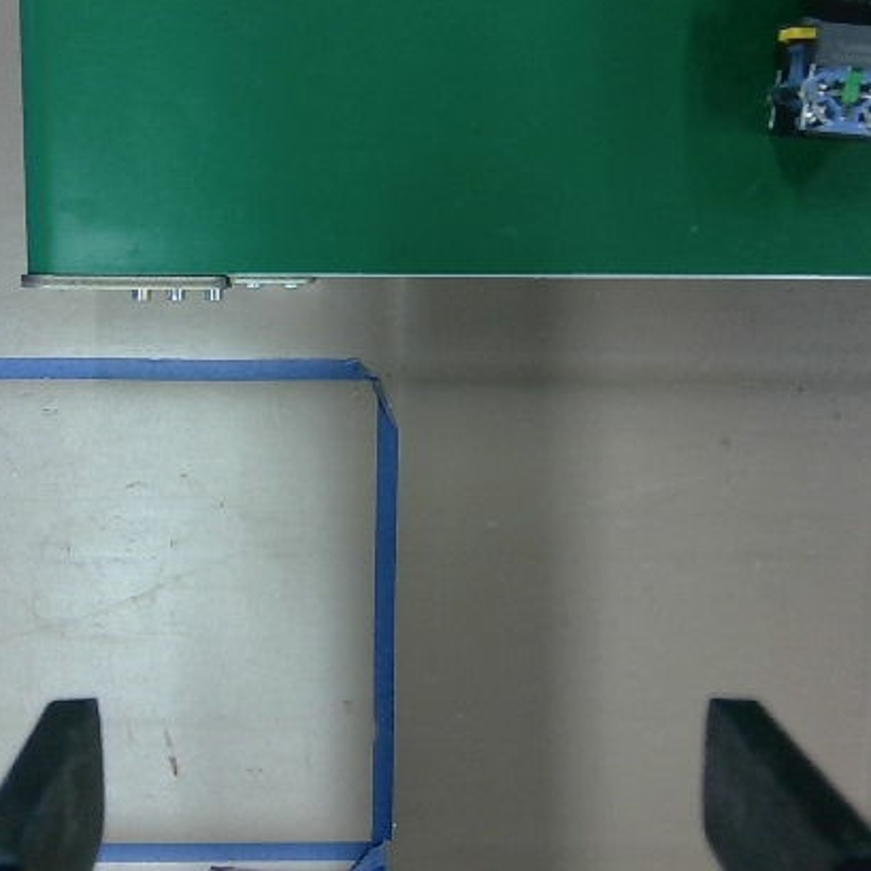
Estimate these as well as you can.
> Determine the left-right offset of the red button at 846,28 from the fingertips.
17.5 cm right
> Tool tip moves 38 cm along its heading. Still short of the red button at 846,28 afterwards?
No
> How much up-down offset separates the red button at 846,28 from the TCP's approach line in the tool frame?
15.8 cm up
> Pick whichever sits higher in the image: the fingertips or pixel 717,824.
The fingertips
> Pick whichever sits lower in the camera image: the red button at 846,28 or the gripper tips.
The gripper tips
